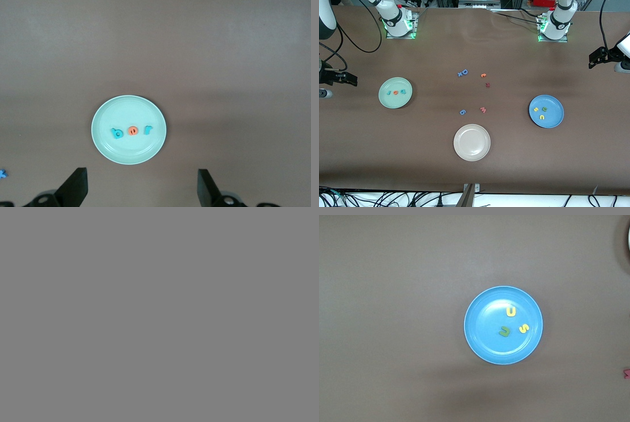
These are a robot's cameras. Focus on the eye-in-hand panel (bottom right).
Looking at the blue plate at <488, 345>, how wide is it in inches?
7.8 inches

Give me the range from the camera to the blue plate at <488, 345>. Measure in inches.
22.7 inches

